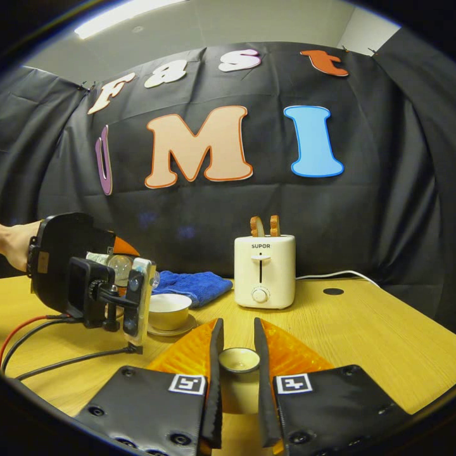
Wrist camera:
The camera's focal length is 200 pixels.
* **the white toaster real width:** 0.128 m
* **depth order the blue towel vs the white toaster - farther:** the blue towel
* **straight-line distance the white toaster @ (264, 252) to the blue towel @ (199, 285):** 0.189 m
